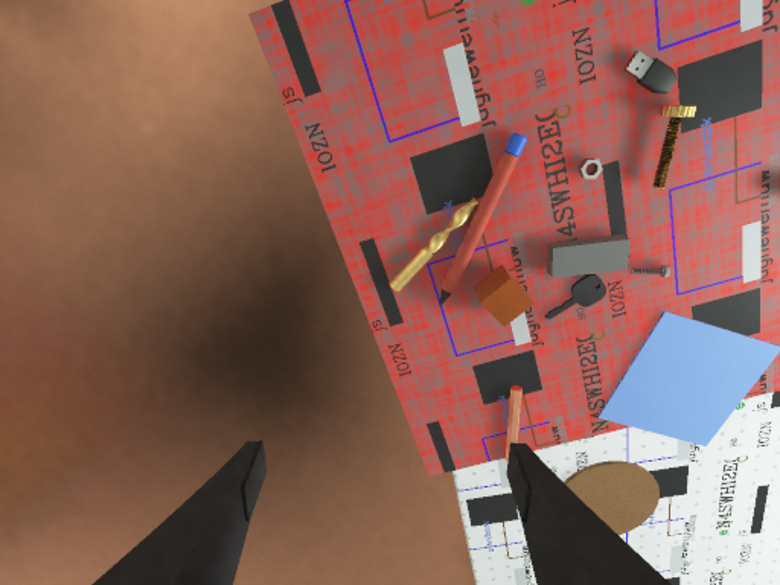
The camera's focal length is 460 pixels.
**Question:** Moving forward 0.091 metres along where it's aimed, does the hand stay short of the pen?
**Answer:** yes

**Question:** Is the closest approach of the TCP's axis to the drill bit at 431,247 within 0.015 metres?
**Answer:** no

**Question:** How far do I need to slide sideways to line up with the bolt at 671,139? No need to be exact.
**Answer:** right: 0.18 metres

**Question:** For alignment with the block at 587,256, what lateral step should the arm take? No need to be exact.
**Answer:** right: 0.14 metres

